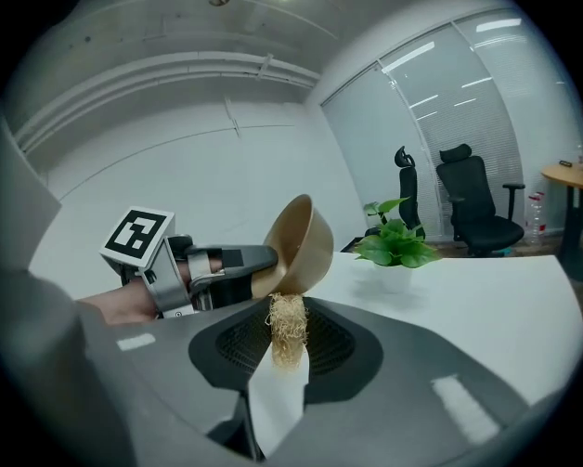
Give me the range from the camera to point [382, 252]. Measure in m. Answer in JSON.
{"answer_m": 0.26}

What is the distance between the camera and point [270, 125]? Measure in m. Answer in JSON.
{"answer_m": 1.53}

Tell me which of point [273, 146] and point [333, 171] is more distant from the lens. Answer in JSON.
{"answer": "point [333, 171]"}

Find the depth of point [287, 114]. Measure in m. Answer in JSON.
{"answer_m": 1.66}

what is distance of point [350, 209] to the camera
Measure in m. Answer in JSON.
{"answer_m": 2.07}

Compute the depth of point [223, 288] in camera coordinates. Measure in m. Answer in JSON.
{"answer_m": 0.14}

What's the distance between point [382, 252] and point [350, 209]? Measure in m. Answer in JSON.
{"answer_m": 1.99}

